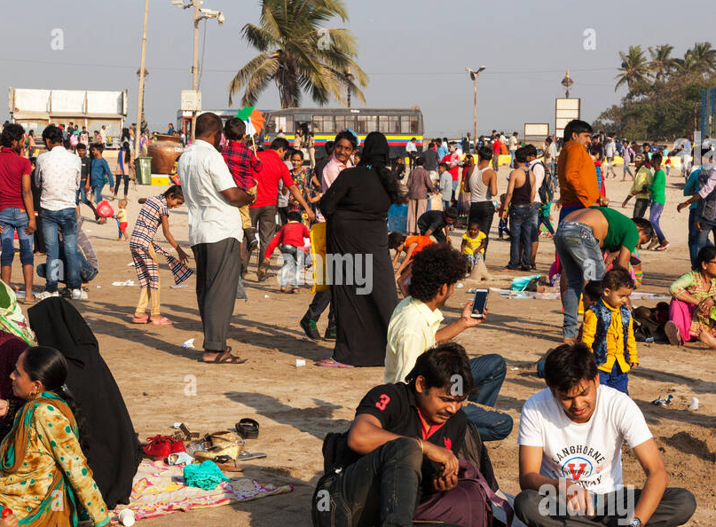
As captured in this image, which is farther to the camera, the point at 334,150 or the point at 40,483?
the point at 334,150

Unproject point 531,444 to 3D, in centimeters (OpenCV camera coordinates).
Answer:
(81, 84, 512)

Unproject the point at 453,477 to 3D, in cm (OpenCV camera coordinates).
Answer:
(43, 96, 488)

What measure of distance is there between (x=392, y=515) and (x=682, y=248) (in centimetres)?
1709

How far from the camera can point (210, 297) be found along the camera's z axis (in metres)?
9.41

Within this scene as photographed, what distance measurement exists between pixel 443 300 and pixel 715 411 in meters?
2.73

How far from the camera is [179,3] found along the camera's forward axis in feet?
117

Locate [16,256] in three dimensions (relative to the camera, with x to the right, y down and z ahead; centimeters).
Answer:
(-567, -11, 1805)

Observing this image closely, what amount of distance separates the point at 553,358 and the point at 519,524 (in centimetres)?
88

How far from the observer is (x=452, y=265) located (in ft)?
21.3

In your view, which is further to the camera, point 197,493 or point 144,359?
point 144,359

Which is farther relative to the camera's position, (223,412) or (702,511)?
(223,412)

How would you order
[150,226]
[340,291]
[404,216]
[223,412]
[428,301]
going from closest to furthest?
1. [428,301]
2. [223,412]
3. [340,291]
4. [150,226]
5. [404,216]

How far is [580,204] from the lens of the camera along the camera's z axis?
34.0 feet

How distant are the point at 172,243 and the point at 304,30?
3174 cm

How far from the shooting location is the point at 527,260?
16.8m

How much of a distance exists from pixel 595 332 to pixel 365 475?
2.86 metres

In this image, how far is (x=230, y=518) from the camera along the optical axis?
5.61 m

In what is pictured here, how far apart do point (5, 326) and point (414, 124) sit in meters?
36.8

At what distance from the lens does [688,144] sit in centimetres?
4535

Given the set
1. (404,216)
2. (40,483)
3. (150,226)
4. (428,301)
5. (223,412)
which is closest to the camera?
(40,483)

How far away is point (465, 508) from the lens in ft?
16.2

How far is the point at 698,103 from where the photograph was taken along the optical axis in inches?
2989
